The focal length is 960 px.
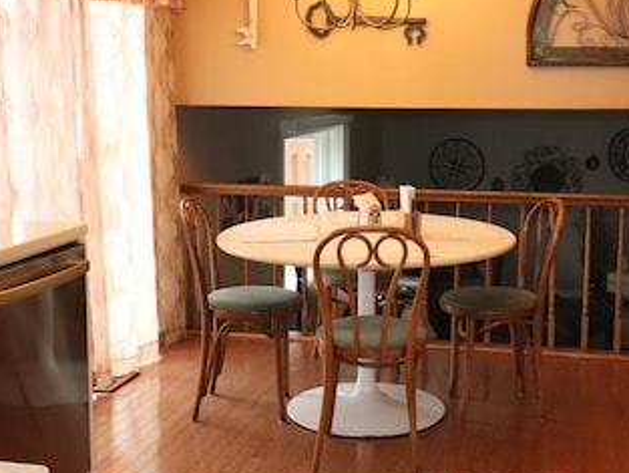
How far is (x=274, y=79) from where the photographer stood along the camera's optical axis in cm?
503

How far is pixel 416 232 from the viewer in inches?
144

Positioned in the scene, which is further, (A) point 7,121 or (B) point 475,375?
(B) point 475,375

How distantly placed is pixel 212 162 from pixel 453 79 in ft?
4.89

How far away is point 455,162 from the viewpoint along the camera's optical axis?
238 inches

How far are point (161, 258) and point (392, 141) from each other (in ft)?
6.09

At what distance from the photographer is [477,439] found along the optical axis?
365 centimetres

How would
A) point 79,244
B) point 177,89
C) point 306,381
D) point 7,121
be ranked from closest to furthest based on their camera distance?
point 79,244, point 7,121, point 306,381, point 177,89

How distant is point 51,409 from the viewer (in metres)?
3.01

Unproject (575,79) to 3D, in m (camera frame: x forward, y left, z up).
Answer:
(4.61, -1.28, 0.77)

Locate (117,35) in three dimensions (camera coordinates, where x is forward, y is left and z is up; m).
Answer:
(4.49, 0.91, 0.93)

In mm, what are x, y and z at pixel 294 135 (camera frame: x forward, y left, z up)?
(5630, 114, 590)

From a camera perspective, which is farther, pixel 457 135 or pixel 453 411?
pixel 457 135

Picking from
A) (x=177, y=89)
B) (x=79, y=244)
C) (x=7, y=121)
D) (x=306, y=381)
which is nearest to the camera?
(x=79, y=244)

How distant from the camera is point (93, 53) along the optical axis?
4.27 meters

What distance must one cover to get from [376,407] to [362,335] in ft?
1.68

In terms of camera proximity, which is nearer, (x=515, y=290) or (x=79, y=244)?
(x=79, y=244)

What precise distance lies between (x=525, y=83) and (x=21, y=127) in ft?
7.79

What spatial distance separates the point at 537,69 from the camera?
465 cm

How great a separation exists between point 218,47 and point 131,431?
7.13ft

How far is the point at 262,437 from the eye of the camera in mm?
3702

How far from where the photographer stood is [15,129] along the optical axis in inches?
150

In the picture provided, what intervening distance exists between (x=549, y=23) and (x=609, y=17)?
0.29 meters
